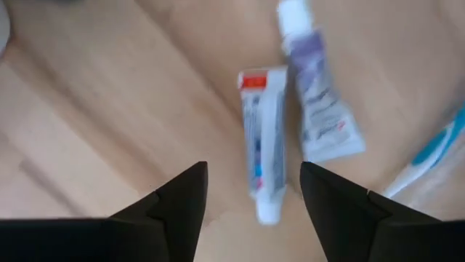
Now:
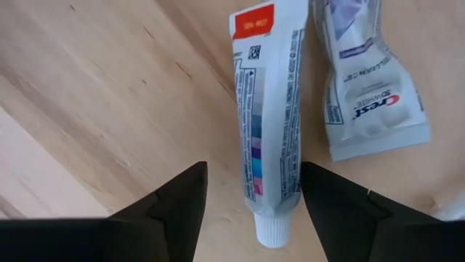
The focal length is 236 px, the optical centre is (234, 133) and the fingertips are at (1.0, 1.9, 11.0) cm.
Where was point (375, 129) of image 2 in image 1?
[331, 144]
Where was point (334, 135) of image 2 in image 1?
[306, 147]
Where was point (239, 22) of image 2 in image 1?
[245, 81]
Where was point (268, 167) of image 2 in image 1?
[265, 170]
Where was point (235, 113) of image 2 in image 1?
[243, 136]
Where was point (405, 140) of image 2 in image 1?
[349, 150]
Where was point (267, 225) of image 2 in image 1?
[266, 209]
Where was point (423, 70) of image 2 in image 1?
[360, 104]
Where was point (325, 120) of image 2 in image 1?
[300, 138]
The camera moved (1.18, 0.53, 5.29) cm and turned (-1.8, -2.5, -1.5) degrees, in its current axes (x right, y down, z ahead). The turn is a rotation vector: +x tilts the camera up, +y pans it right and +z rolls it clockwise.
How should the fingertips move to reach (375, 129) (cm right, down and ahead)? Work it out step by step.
Same point in image 1: (331, 144)
Lens distortion: small
With the camera's turn undone = (331, 144) rotated by (1.8, 2.5, 1.5) degrees = (343, 139)
Disparity in x = 343 − 375 = -32 px
Pixels from centre = 343 − 234 = 109 px
Depth = (focal length × move right − pixels from centre × move ahead) / disparity = (236 × 1.18 − 109 × 5.29) / (-32) = (278.48 − 576.61) / (-32) = -298.13 / (-32) = 9.3 cm
Right of the camera = (x − centre x) × depth / focal length = (375 − 234) × 9.3 / 236 = 5.6 cm
Down from the camera = (y − centre y) × depth / focal length = (129 − 133) × 9.3 / 236 = -0.2 cm
From the fingertips = (right, down, depth) − fingertips = (5.6, -0.2, 9.3) − (1.0, 1.9, 11.0) = (4.6, -2.1, -1.7) cm
Is that point where the fingertips would close? no
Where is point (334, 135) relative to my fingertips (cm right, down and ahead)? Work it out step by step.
Same point in image 1: (306, 147)
Lens distortion: small
With the camera's turn undone = (306, 147) rotated by (1.8, 2.5, 1.5) degrees = (317, 142)
Disparity in x = 317 − 334 = -17 px
Pixels from centre = 317 − 234 = 83 px
Depth = (focal length × move right − pixels from centre × move ahead) / disparity = (236 × 1.18 − 83 × 5.29) / (-17) = (278.48 − 439.07) / (-17) = -160.59 / (-17) = 9.4 cm
Right of the camera = (x − centre x) × depth / focal length = (334 − 234) × 9.4 / 236 = 4.0 cm
Down from the camera = (y − centre y) × depth / focal length = (135 − 133) × 9.4 / 236 = 0.1 cm
From the fingertips = (right, down, depth) − fingertips = (4.0, 0.1, 9.4) − (1.0, 1.9, 11.0) = (3.0, -1.8, -1.6) cm
Is that point where the fingertips would close? no
